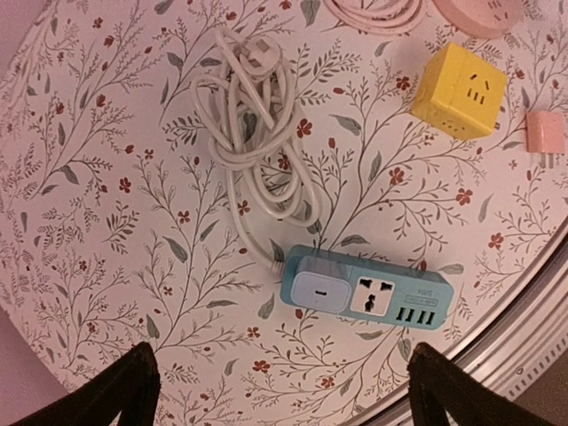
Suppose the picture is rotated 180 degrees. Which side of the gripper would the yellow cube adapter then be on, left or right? Left.
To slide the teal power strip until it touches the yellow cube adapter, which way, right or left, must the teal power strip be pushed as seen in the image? Right.
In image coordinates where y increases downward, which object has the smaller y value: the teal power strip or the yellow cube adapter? The yellow cube adapter.
